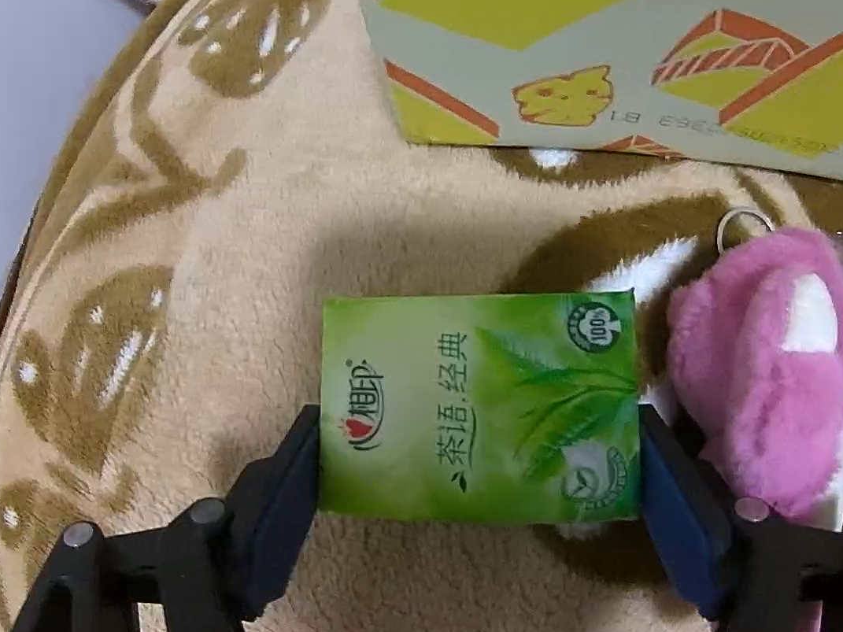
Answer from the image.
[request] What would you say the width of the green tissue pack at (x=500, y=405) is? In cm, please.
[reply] 5.0 centimeters
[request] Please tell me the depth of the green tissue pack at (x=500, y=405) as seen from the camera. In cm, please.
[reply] 10.1 centimeters
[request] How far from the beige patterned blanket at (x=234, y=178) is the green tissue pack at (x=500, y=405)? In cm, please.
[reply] 13.7 centimeters
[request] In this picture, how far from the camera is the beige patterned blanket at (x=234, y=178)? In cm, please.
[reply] 16.8 centimeters
